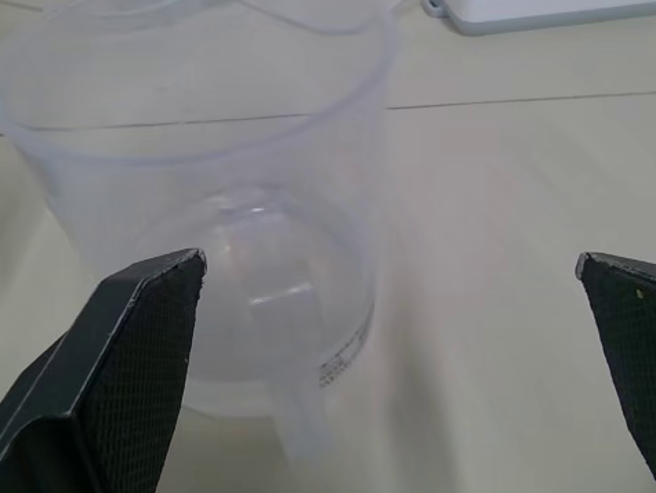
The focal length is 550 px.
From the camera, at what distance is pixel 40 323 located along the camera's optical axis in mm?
193

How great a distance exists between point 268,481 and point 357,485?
0.98 inches

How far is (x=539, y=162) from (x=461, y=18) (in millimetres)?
122

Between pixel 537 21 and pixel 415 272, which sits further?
pixel 537 21

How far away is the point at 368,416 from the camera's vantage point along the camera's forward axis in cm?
16.9

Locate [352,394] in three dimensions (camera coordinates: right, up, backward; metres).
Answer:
(0.008, -0.047, -0.174)

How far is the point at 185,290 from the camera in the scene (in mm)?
90

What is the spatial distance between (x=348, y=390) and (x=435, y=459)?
0.03m

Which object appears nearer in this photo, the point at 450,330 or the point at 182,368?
the point at 182,368

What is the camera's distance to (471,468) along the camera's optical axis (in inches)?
6.20

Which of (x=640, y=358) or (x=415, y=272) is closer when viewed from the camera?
(x=640, y=358)

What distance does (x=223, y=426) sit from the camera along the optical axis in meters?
0.16

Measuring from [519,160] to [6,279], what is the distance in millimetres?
224

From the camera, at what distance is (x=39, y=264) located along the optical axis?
211mm

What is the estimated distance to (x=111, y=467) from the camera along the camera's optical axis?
6.2cm

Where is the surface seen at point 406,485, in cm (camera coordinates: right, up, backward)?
(2.2, -6.7, -15.4)

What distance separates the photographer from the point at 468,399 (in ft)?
0.56

